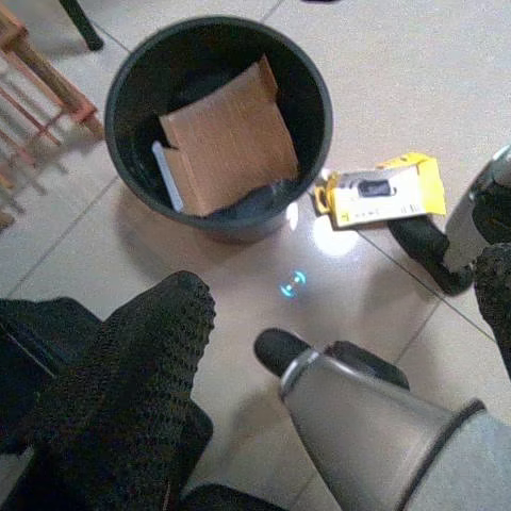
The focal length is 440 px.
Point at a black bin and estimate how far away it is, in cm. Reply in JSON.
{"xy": [165, 82], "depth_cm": 55.4}
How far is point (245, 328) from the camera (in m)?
0.671
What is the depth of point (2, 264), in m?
0.645
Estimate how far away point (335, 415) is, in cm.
24.0
